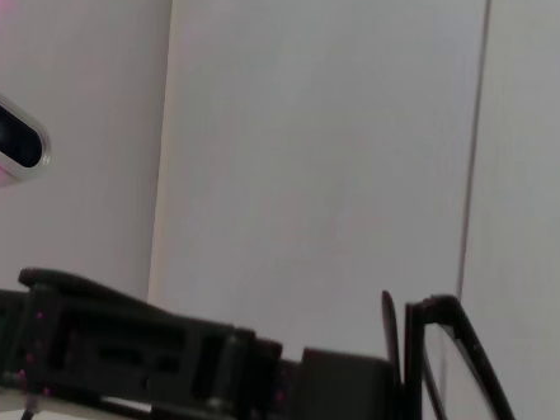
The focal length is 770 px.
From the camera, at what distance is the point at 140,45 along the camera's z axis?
0.710m

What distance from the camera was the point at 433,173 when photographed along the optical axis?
470mm

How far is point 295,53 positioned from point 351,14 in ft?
0.209

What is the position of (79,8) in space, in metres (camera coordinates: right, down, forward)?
(-0.175, -0.176, 0.672)

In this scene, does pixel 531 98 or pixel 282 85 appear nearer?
pixel 531 98

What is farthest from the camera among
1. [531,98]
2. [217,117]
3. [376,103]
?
[217,117]

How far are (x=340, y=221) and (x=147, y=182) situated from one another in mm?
263

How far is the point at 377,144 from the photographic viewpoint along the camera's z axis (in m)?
0.507

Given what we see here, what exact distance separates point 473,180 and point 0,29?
414 mm

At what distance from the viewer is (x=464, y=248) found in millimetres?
452

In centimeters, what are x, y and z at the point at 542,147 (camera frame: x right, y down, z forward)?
(14.0, -3.3, 41.1)

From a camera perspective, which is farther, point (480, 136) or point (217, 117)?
point (217, 117)

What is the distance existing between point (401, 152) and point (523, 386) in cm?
15.8

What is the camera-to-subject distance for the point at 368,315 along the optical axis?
51.7cm

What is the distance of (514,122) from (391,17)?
0.119 metres

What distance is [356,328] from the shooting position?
527 millimetres

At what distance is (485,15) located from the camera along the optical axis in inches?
17.23

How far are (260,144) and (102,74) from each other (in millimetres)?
182

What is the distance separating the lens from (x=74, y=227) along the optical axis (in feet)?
2.300

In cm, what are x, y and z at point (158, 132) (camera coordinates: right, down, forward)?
(-11.6, -7.4, 73.3)

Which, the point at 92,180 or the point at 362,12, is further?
the point at 92,180

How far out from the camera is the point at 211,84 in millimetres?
667

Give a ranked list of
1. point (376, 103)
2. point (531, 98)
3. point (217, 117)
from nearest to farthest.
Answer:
1. point (531, 98)
2. point (376, 103)
3. point (217, 117)
